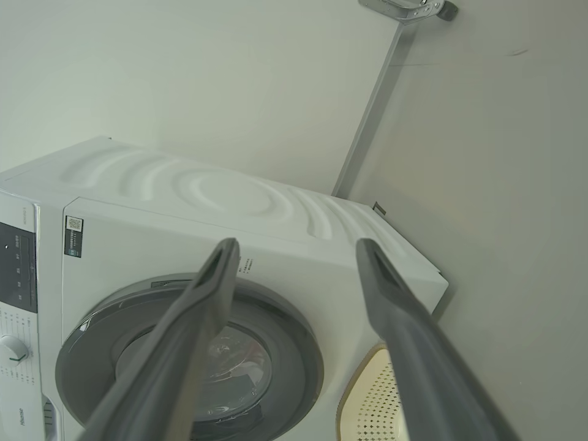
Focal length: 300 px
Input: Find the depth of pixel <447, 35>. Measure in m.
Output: roughly 0.724 meters
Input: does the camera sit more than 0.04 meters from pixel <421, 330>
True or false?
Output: true
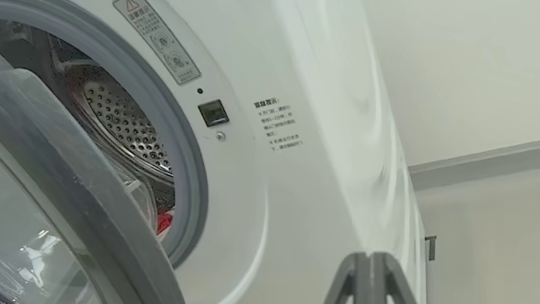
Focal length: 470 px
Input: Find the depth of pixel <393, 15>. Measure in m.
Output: roughly 0.867 meters
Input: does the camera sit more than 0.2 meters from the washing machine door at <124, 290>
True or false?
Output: true
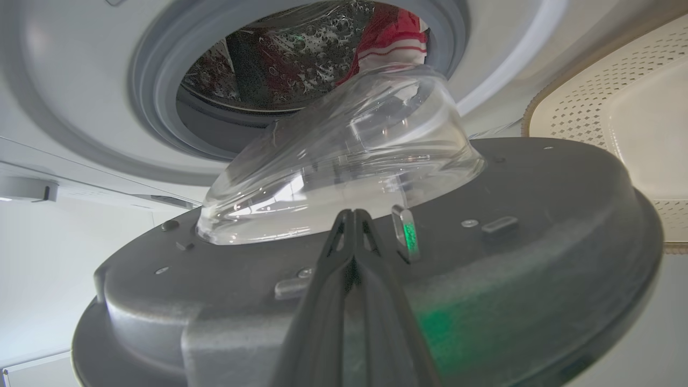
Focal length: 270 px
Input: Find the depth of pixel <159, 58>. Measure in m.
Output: roughly 0.154 meters
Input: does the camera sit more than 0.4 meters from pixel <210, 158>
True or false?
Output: false
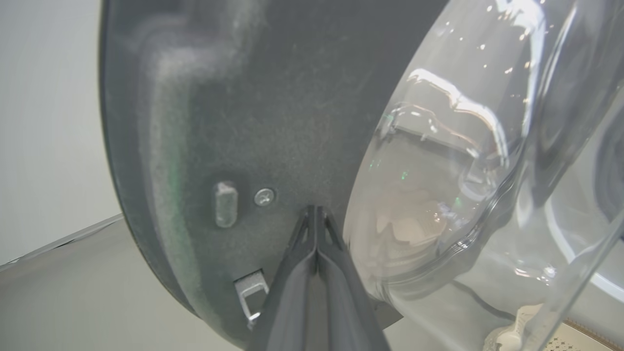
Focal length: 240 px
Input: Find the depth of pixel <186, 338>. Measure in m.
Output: roughly 0.407 meters
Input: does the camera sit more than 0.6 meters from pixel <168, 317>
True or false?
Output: false
